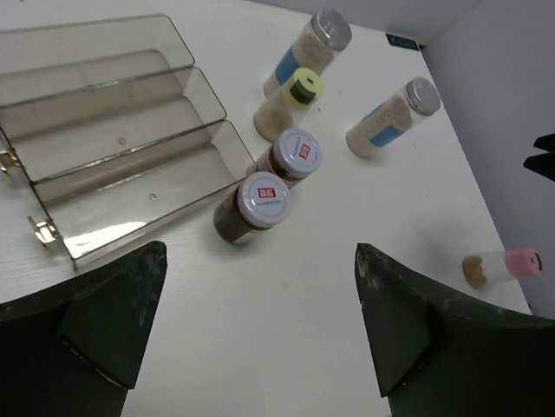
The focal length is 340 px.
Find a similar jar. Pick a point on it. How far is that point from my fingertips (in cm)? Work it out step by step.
Where the fingertips would meet: at (258, 250), depth ~ 14.9 cm
Similar jar: at (326, 35), depth ~ 42.5 cm
Forward = object depth - fingertip depth = 42.5 - 14.9 = 27.6 cm
Right of the fingertips ~ 7.5 cm
Down from the fingertips ~ -23.9 cm
Distance = sqrt(forward**2 + right**2 + down**2) = sqrt(27.6**2 + 7.5**2 + (-23.9)**2) = 37.3 cm
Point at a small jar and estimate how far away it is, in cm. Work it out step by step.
Position in the image: (417, 100)
Edge pixels: (351, 150), (434, 88)
Span in the image = sqrt((434 - 351)**2 + (150 - 88)**2) = 104 px
True span ~ 15.8 cm
Depth = focal length * true span / span in the image = 340 * 15.8 / 104 = 51.7 cm
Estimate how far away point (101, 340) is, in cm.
9.4
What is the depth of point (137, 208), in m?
0.399
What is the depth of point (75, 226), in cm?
36.3
